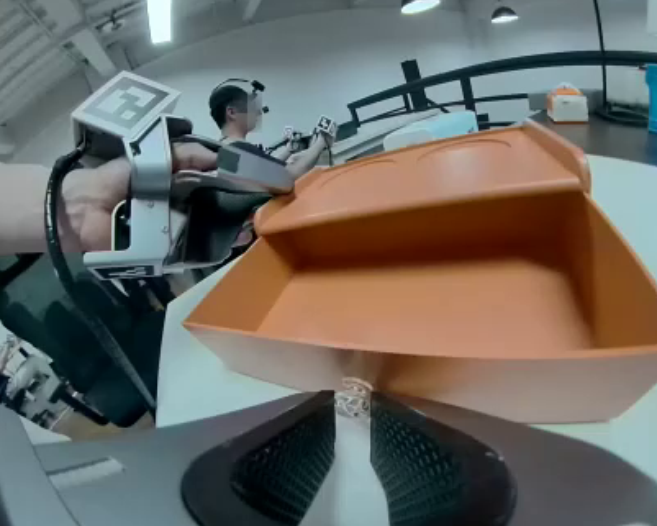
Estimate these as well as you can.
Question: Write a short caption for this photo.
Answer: An open, empty orange box sits on a white table while a hand wearing a gripper device reaches toward it.

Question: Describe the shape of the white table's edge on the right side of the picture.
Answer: The table's edge looks curved in this wide-angle view.

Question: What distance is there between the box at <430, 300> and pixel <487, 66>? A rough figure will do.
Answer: Close to 174 cm.

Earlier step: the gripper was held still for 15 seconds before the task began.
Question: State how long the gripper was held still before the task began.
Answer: The gripper was held still for 15 seconds.

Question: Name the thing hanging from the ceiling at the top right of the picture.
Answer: A pendant lamp

